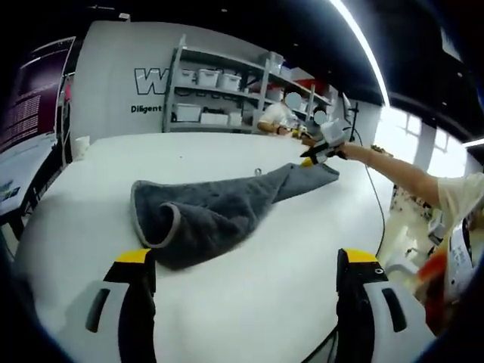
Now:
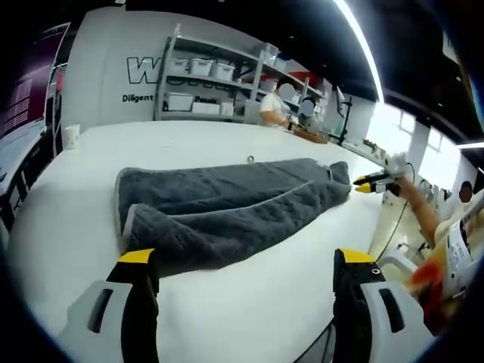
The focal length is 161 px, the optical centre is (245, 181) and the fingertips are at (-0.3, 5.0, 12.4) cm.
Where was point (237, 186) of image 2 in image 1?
[245, 200]
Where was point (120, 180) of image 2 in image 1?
[135, 193]
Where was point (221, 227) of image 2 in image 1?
[230, 236]
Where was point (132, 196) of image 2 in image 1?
[147, 209]
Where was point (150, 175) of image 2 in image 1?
[161, 189]
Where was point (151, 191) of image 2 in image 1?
[164, 204]
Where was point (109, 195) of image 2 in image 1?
[124, 207]
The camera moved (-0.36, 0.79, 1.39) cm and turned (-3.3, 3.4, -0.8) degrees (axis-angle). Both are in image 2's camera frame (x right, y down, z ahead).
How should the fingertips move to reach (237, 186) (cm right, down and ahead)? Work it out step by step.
In image 1: (245, 200)
Lens distortion: small
Corrected for the turn = (245, 200) rotated by (3.3, -3.4, 0.8) degrees = (235, 191)
Shift in y = 191 - 186 = 5 px, too small to triangulate
Depth ≈ 31.9 cm
Right of the camera = (x - centre x) · depth / focal length = (237 - 245) · 31.9 / 161 = -1.6 cm
Down from the camera = (y - centre y) · depth / focal length = (186 - 181) · 31.9 / 161 = 1.0 cm
From the fingertips = (right, down, depth) - fingertips = (-1.6, 1.0, 31.9) - (-0.3, 5.0, 12.4) = (-1.3, -4.0, 19.5) cm
Between the fingers? no
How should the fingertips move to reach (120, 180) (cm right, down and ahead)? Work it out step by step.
In image 1: (135, 193)
Lens distortion: too large to triangulate
Depth ≈ 22.2 cm
Right of the camera ≈ -22.1 cm
Down from the camera ≈ -0.2 cm
From the fingertips = (right, down, depth) - fingertips = (-22.1, -0.2, 22.2) - (-0.3, 5.0, 12.4) = (-21.8, -5.2, 9.8) cm
Between the fingers? no
